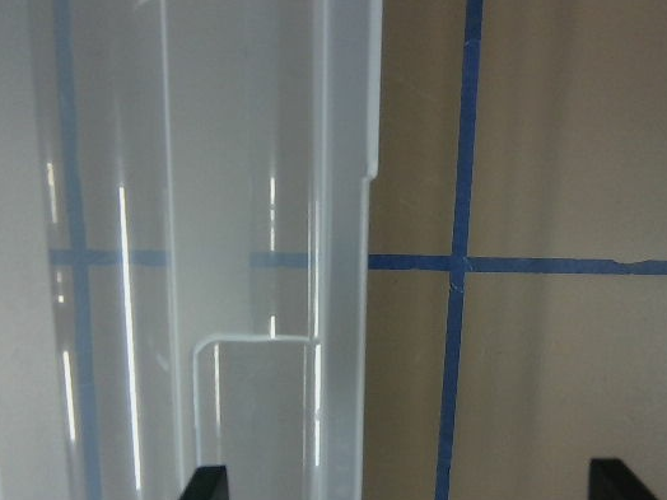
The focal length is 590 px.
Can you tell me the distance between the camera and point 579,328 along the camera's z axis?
1.281ft

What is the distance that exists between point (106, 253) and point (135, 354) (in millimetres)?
67

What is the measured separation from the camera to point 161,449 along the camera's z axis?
399 millimetres

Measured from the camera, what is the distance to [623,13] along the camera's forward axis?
0.35 meters

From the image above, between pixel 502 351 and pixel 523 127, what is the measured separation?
147 mm

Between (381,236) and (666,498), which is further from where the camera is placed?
(666,498)

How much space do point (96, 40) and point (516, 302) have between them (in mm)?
303

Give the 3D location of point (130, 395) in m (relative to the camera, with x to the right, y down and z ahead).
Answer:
(-0.132, 0.095, 0.391)

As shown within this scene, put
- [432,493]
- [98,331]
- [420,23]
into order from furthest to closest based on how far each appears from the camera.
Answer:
1. [432,493]
2. [98,331]
3. [420,23]

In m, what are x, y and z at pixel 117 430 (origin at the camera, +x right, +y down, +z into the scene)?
(-0.142, 0.120, 0.396)

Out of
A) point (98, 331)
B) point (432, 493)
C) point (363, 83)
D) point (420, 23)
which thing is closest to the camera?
point (363, 83)

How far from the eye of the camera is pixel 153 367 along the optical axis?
38.8 cm

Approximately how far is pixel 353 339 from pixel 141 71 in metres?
0.25

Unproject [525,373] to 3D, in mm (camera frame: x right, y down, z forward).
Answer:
(130, 84, 396)

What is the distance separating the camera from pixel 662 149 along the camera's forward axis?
1.210 feet

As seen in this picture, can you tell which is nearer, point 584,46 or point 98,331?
point 584,46

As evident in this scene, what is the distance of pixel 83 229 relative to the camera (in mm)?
370

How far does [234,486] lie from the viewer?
0.40m

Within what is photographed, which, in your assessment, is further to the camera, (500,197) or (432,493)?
(432,493)

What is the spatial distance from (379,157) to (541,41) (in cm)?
11.9

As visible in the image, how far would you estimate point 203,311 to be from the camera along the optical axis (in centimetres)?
38.2

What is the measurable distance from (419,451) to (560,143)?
226mm

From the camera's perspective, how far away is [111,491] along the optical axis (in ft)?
1.33
